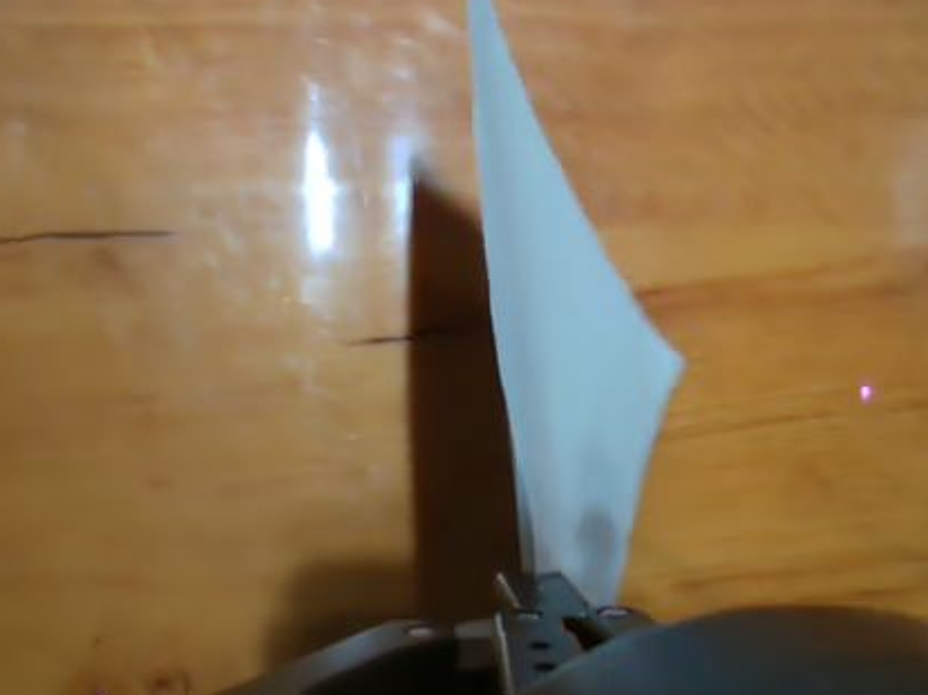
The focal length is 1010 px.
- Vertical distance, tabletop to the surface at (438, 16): 0.000 m
